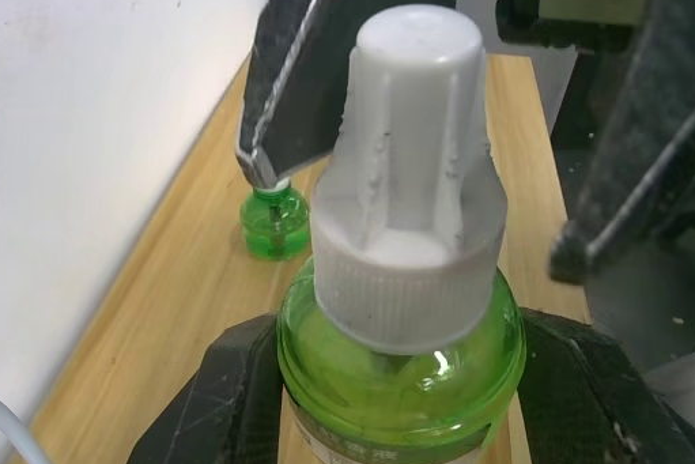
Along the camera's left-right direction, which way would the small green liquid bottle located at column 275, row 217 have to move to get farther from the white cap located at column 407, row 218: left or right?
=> left
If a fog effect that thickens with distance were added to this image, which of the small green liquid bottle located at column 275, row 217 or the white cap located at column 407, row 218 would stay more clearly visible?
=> the white cap
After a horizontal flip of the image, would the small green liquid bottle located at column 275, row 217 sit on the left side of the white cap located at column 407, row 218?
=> no
